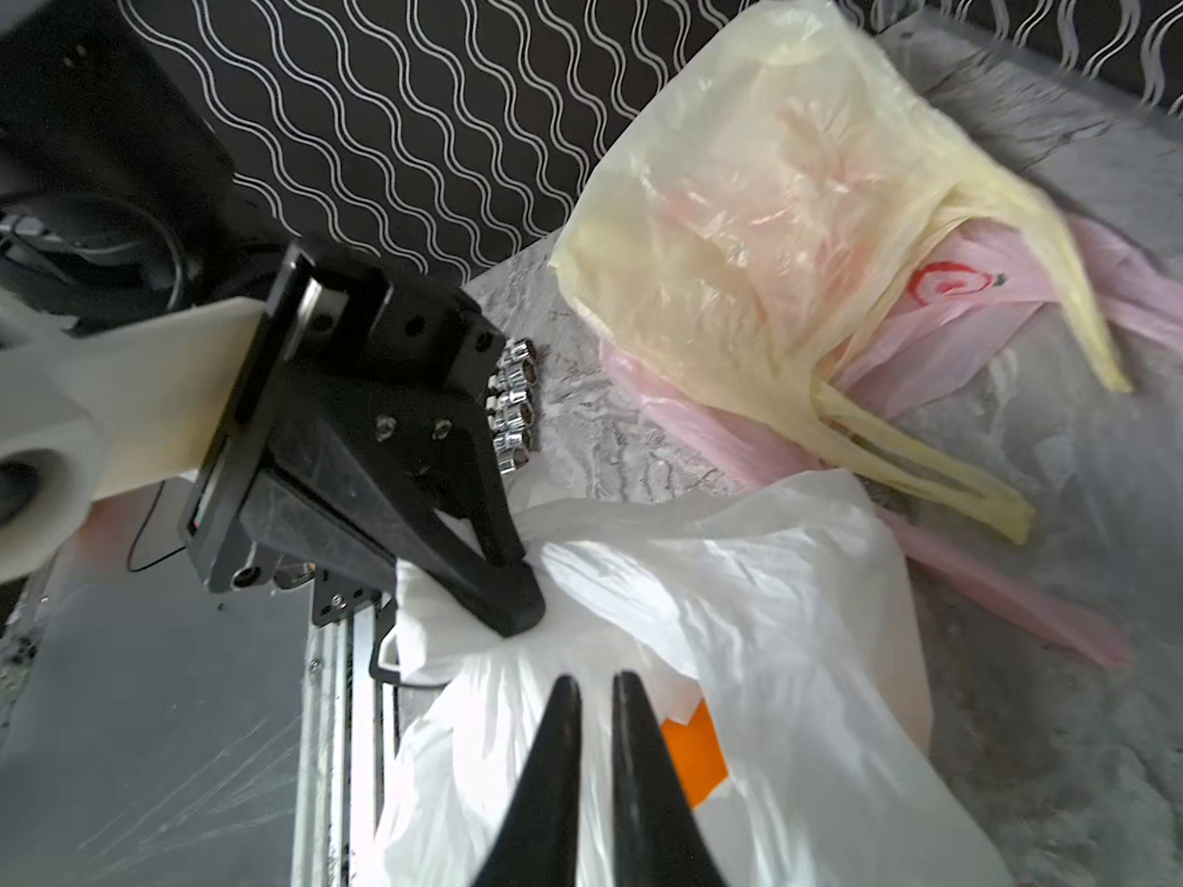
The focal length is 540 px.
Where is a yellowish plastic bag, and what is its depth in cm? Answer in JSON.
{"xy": [767, 206], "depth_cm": 43.3}
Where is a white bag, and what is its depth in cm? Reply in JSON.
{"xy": [745, 598], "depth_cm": 13.6}
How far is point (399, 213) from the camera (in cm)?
65.2
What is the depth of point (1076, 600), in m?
0.290
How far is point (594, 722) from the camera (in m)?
0.082
